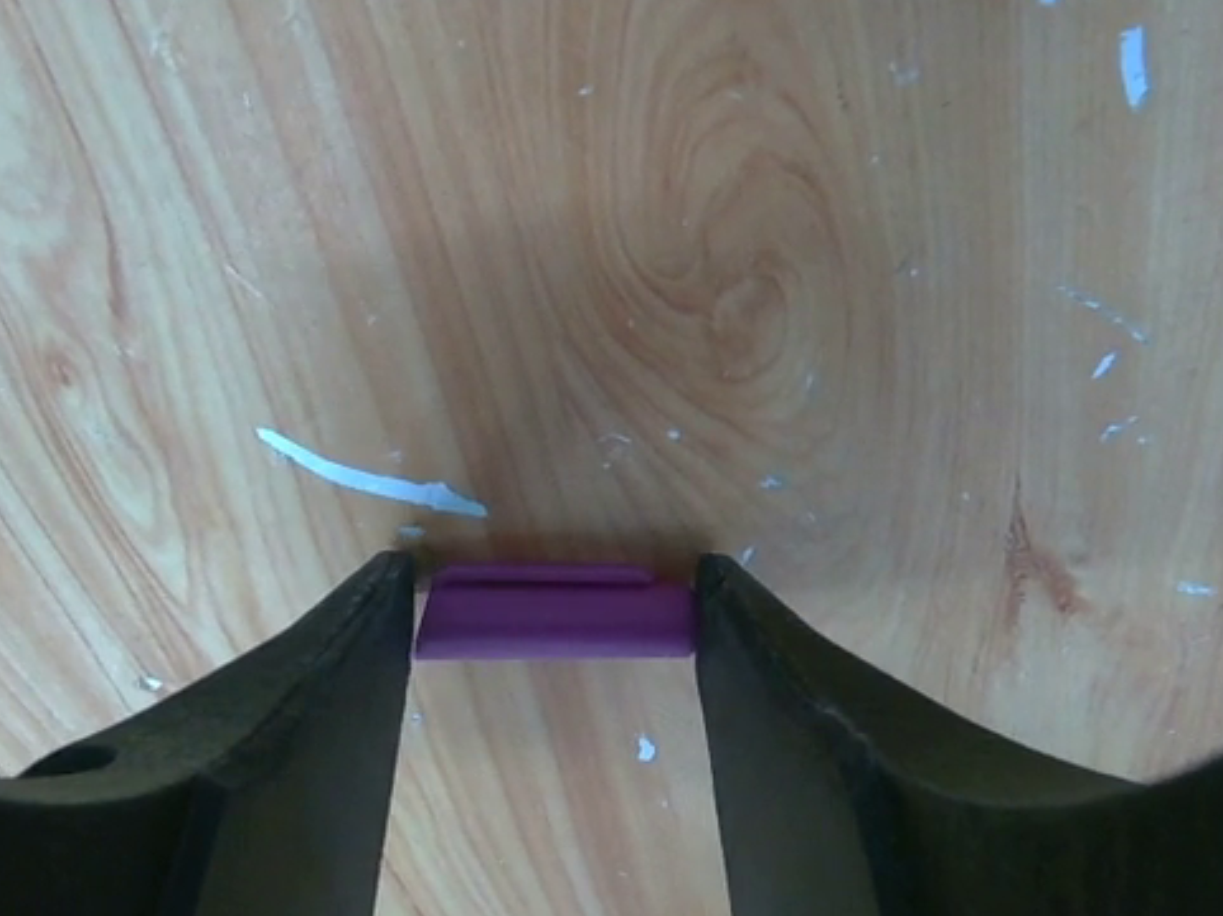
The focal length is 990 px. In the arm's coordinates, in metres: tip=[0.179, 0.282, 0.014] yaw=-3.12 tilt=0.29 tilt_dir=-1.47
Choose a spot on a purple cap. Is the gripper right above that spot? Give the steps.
Purple cap: pixel (493, 612)
Going straight down, the gripper lands at: (518, 572)
Offset right in the picture ≈ -0.003 m
Offset up in the picture ≈ -0.002 m
Picture right, in the arm's axes = (cos(yaw), sin(yaw)) = (cos(-3.12), sin(-3.12)) = (-1.000, -0.022)
Picture up, in the arm's axes = (-sin(yaw), cos(yaw)) = (0.022, -1.000)
Move = offset right × picture right + offset up × picture up = -0.003 × (-1.000, -0.022) + (-0.002) × (0.022, -1.000) = (0.003, 0.002) m
Goal = tip + move = (0.179, 0.282) + (0.003, 0.002) = (0.182, 0.284) m
Length of the move = √(0.003² + 0.002²) = 0.004 m
Lined up (within 0.02 m)? 0.004 < 0.02, so yes
